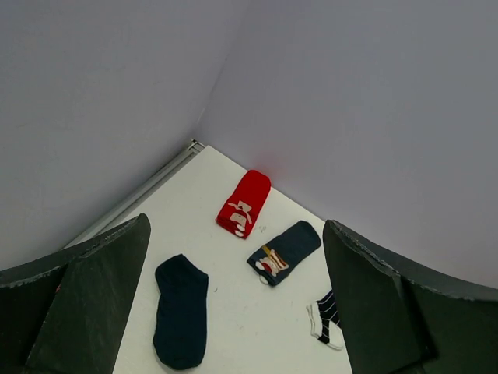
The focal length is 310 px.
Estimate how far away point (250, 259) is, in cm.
63.8
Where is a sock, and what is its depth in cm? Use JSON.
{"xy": [180, 335], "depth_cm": 47.2}
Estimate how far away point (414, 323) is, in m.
0.068
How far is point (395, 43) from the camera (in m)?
0.604
